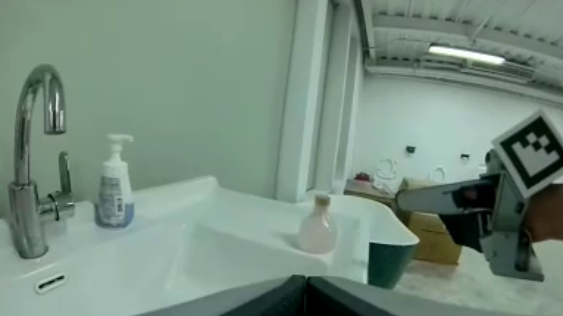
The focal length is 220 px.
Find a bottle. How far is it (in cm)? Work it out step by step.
Pixel: (318, 225)
Edge pixels: (315, 251), (322, 194)
Span in pixels = √((322 - 315)² + (251 - 194)²) = 57 px
True span ≈ 11.1 cm
Depth = focal length · true span / span in pixels = 220 · 11.1 / 57 = 42.8 cm
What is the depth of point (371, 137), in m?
4.12
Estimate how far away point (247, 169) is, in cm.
113.3
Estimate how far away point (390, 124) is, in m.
3.99
